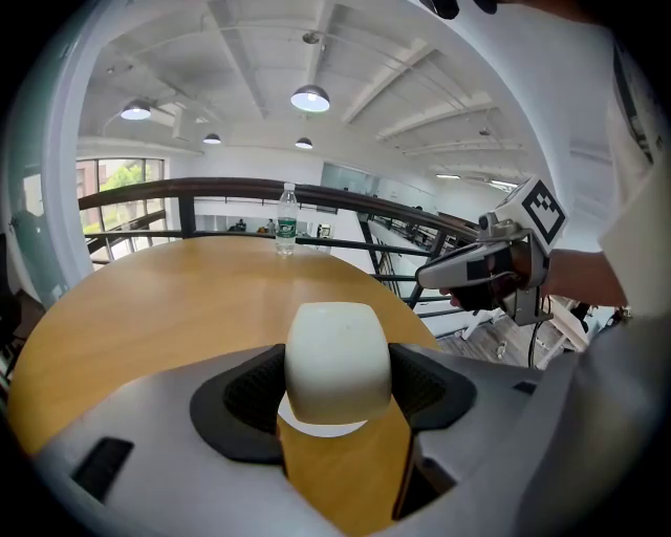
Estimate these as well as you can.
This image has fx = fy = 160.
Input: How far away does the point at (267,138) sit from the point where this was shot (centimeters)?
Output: 368.2 cm
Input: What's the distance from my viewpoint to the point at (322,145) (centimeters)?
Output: 413.5 cm
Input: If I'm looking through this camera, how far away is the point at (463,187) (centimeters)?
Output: 441.9 cm
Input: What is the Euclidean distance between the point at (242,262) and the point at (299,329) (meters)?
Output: 0.423 m
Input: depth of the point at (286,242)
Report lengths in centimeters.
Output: 48.9 cm
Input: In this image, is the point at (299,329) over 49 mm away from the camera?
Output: yes
